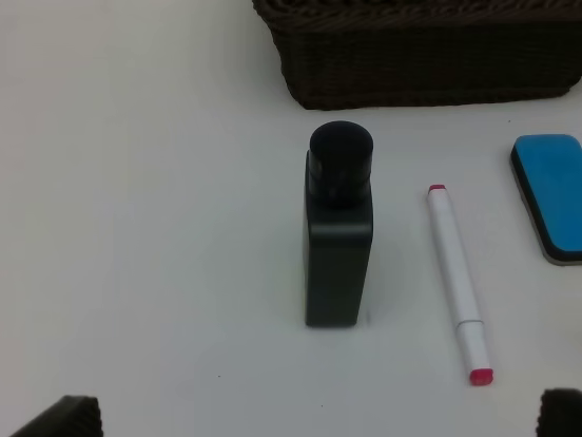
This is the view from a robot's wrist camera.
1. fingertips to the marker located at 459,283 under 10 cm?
No
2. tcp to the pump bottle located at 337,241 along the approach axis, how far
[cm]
About 20.7 cm along the axis.
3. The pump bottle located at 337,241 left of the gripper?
No
